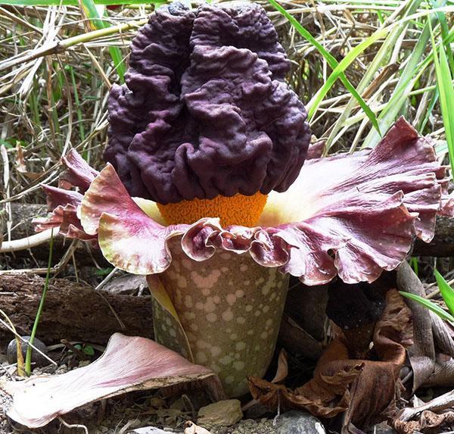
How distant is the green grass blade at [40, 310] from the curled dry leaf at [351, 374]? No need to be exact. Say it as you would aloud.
thirty-one centimetres
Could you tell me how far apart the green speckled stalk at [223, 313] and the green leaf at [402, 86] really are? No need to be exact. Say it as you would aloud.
thirty centimetres
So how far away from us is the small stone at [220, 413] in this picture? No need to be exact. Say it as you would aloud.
eighty-five centimetres
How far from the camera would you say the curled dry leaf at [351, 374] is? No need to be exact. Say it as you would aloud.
eighty-three centimetres
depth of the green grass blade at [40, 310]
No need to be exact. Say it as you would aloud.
ninety-three centimetres
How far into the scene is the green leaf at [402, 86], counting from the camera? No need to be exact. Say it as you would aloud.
ninety-six centimetres
